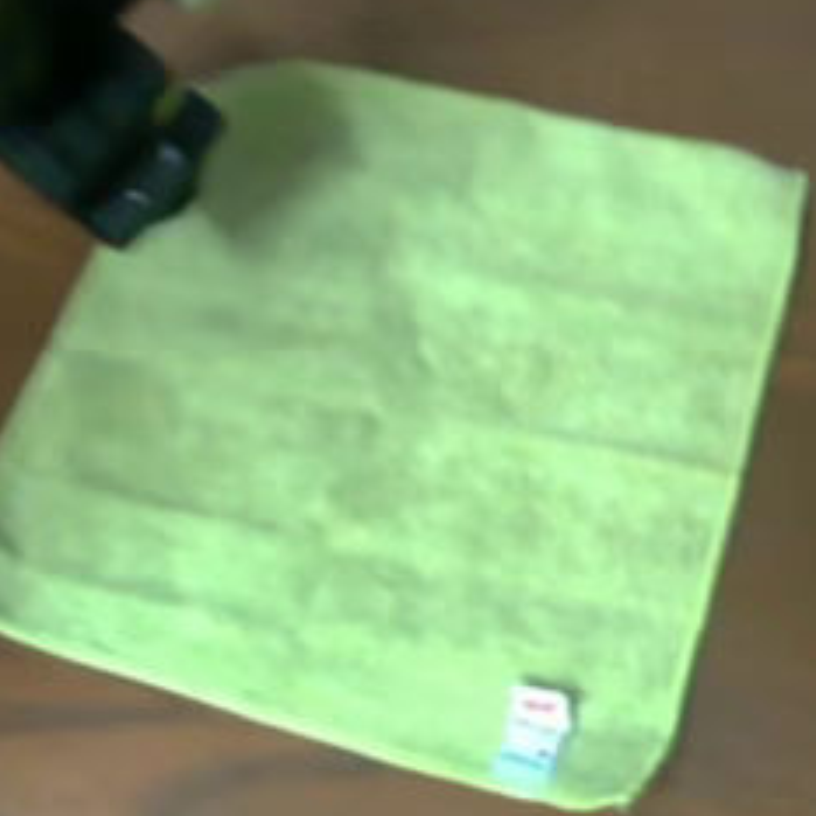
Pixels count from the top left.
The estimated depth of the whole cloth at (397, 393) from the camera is 48 centimetres.
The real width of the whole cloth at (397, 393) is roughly 31 centimetres.
